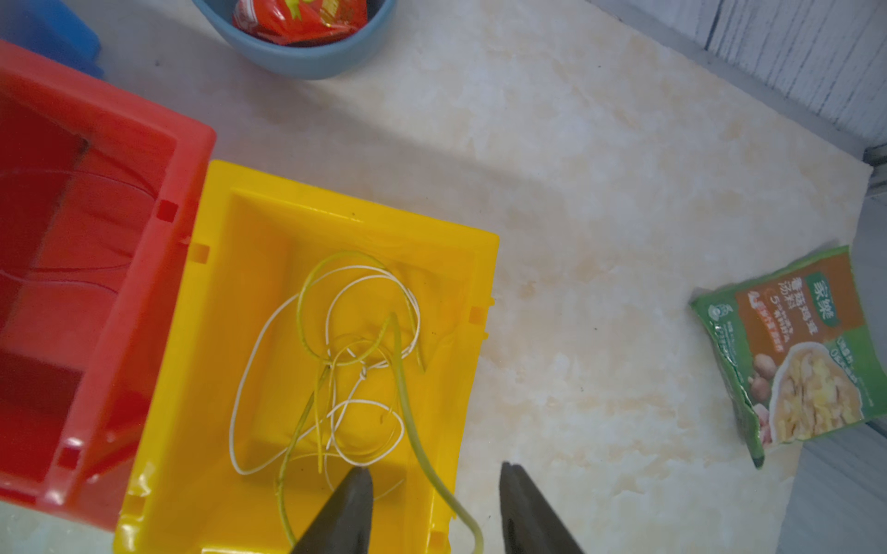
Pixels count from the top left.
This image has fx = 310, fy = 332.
**Question:** Which word, right or left, makes 'the green packet at pixel <791, 358> is not to the ___ of the gripper' true from the camera's view?
A. left
B. right
**Answer:** A.

**Question:** With pixel x growing to the right, is the gripper's x-coordinate smaller or larger than the green packet at pixel <791, 358>'s in the camera image?
A. smaller
B. larger
**Answer:** A.

